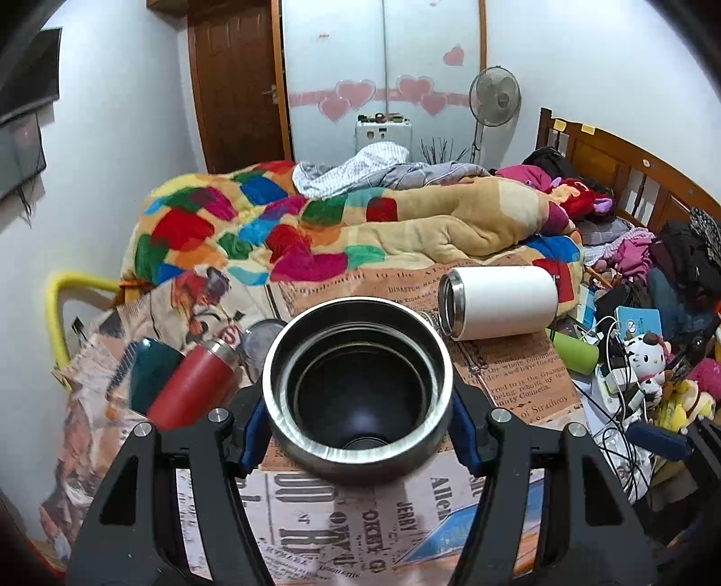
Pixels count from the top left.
<question>How far apart are the red cup @ (189, 388) and the white cup @ (500, 302) in real space, point to point? No need to be exact.</question>
<answer>About 33 centimetres apart.</answer>
<question>Distance, the colourful blanket @ (316, 226) to the spot at pixel (369, 263)? No need to be exact.</question>
<answer>Just about 24 centimetres.</answer>
<question>nearer the camera? the red cup @ (189, 388) or the spot at pixel (341, 231)</question>
<answer>Should be the red cup @ (189, 388).</answer>
<question>Which one is farther, camera-wise: the white cup @ (500, 302) or the colourful blanket @ (316, 226)?</question>
<answer>I think the colourful blanket.</answer>
<question>what depth is the spot at pixel (369, 263) at
No need to be exact.</question>
<answer>The depth is 55 centimetres.</answer>
